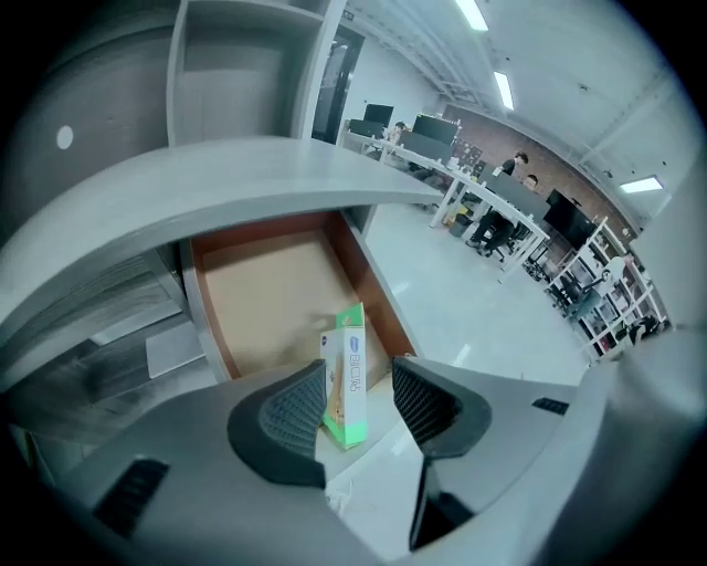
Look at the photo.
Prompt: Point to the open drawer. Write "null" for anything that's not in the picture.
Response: column 266, row 287

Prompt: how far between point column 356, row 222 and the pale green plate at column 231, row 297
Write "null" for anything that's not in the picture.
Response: null

